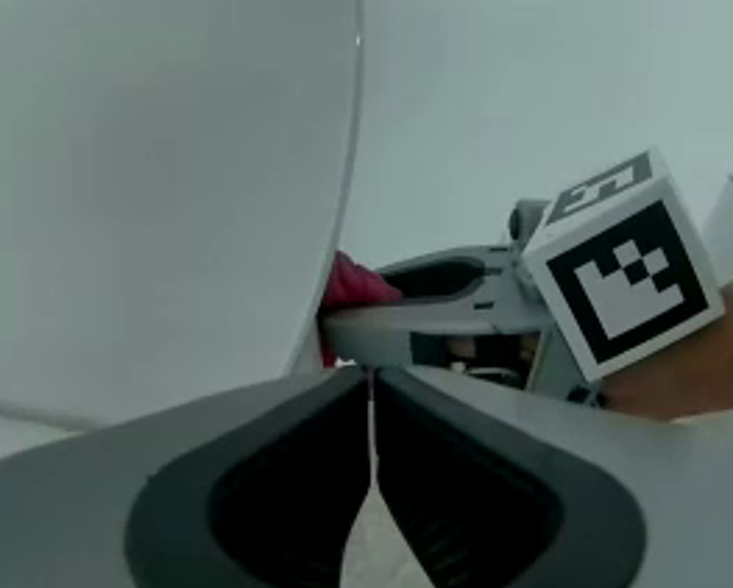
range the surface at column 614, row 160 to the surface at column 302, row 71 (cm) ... 65.7
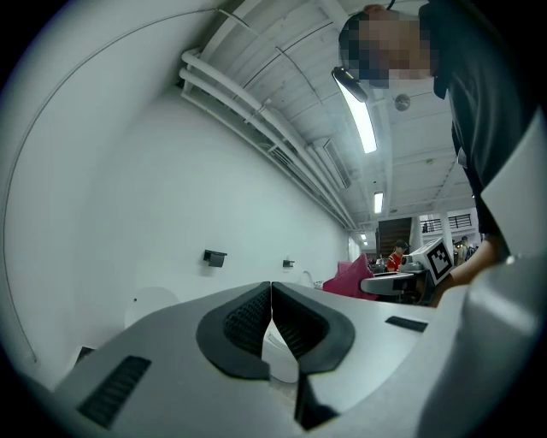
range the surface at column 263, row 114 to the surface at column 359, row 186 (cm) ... 258.7
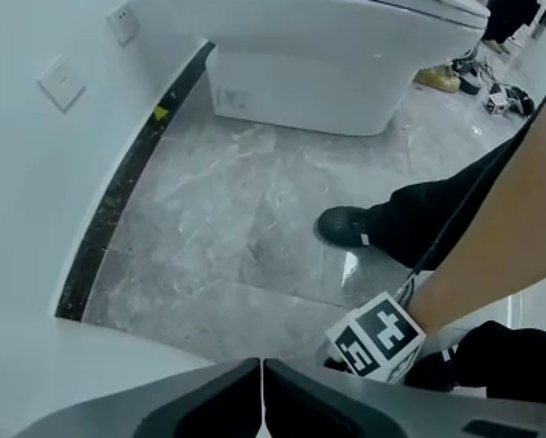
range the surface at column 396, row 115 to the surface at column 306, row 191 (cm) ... 48.2
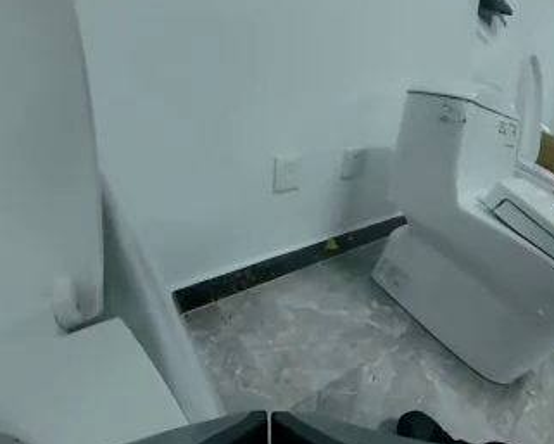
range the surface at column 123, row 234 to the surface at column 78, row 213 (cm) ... 3.7
